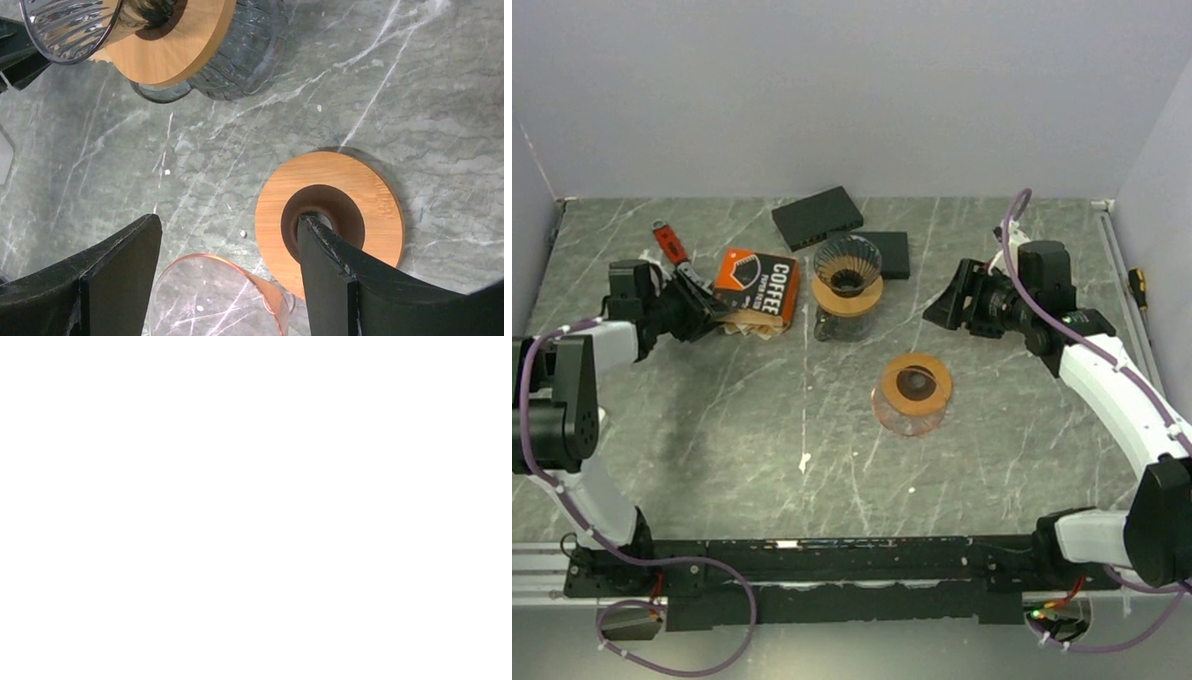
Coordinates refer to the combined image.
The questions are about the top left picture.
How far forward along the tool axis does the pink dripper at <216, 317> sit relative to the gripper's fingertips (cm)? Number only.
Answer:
4.9
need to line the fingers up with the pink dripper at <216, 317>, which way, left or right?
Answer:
left
